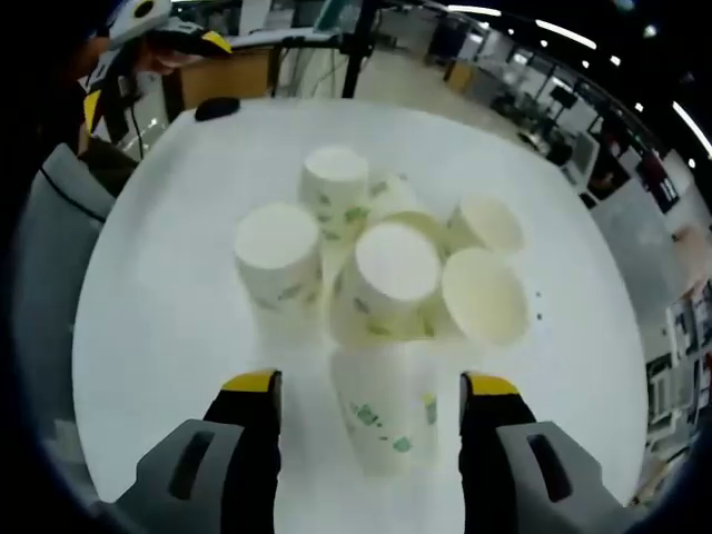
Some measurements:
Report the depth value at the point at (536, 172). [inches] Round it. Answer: I'd say 19 in.
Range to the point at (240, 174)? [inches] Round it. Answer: Looks like 10 in.
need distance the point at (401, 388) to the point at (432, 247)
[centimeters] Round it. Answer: Roughly 8 cm.
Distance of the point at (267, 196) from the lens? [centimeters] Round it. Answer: Its depth is about 24 cm.
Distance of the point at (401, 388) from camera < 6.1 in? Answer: yes
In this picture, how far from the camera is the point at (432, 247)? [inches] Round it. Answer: I'd estimate 6 in.
